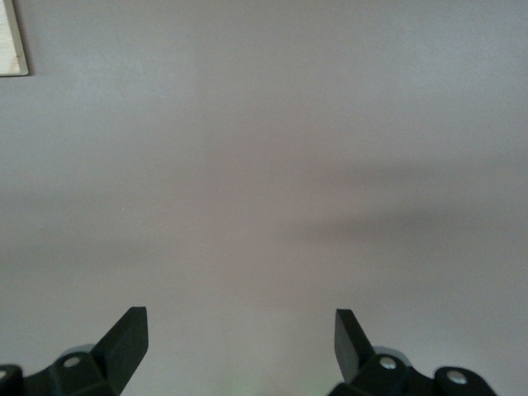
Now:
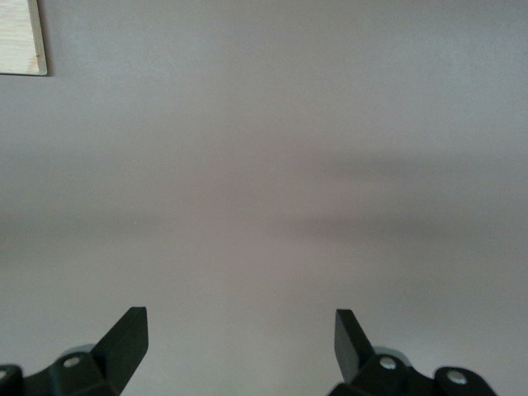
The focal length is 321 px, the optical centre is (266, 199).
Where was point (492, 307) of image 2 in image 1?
[473, 264]
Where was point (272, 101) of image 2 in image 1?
[241, 81]
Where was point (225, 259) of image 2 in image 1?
[211, 238]
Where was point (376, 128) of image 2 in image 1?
[341, 98]
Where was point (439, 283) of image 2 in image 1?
[420, 245]
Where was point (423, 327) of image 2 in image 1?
[410, 290]
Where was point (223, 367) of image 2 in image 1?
[221, 347]
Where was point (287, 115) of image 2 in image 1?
[256, 93]
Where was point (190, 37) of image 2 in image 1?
[159, 27]
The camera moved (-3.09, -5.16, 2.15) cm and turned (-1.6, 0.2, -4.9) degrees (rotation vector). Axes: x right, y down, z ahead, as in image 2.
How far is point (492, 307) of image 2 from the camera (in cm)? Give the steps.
Same point in image 1: (473, 264)
Lens distortion: small
With the camera's turn undone = (473, 264) rotated by (1.6, -0.2, 4.9) degrees = (464, 272)
Disparity in y = 272 - 307 = -35 px
Pixels from centre = 272 - 199 = 73 px
Depth = (focal length · move down - pixels from centre · move ahead) / disparity = (321 · (-5.16) - 73 · 2.15) / (-35) = (-1656.36 - 156.95) / (-35) = -1813.31 / (-35) = 51.8 cm
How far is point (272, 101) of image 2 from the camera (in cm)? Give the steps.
Same point in image 1: (241, 81)
Lens distortion: small
With the camera's turn undone = (241, 81) rotated by (1.6, -0.2, 4.9) degrees = (250, 69)
Disparity in y = 69 - 101 = -32 px
Pixels from centre = 69 - 199 = -130 px
Depth = (focal length · move down - pixels from centre · move ahead) / disparity = (321 · (-5.16) - (-130) · 2.15) / (-32) = (-1656.36 - (-279.5)) / (-32) = -1376.86 / (-32) = 43.0 cm
